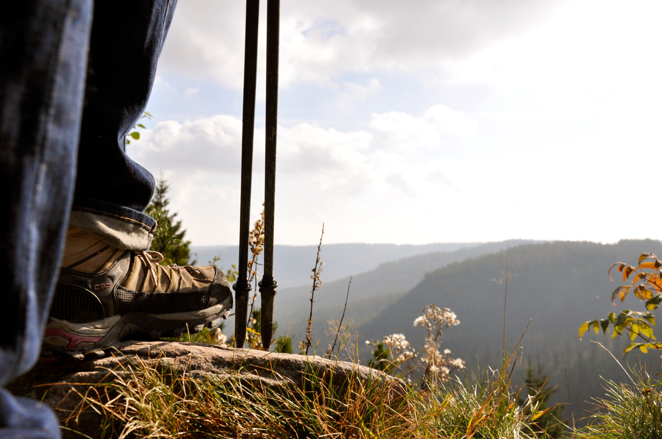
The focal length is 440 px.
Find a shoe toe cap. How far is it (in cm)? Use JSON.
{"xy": [219, 289], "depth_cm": 66.3}
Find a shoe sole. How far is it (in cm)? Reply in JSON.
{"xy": [126, 330], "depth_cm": 58.3}
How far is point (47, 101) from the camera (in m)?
0.263
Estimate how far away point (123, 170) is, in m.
0.488
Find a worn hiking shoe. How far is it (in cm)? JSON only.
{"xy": [129, 299], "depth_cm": 57.0}
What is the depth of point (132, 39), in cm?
45.9
